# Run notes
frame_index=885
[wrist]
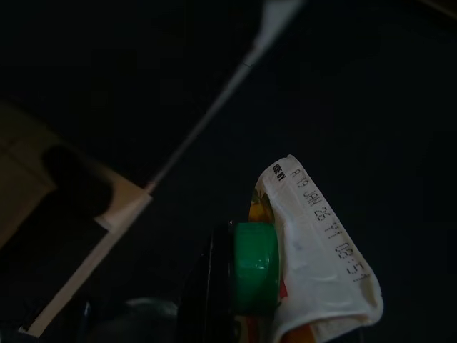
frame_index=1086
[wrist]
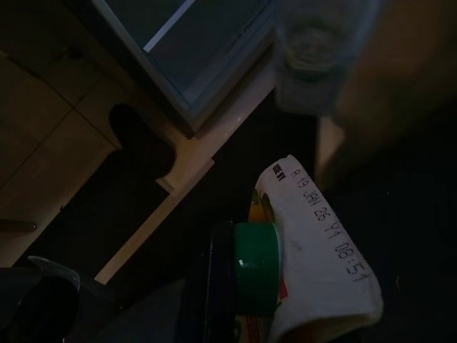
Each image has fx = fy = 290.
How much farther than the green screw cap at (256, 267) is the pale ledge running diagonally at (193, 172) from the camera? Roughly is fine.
The pale ledge running diagonally at (193, 172) is farther by 24 inches.
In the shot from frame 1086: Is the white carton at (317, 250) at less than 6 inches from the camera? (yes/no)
yes
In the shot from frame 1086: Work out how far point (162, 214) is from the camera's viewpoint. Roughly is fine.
Looks like 26 inches.
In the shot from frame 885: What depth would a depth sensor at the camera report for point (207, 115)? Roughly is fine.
About 30 inches.
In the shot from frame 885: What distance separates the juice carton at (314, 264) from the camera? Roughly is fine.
Estimated at 3 inches.
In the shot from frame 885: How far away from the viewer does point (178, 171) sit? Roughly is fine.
Around 29 inches.
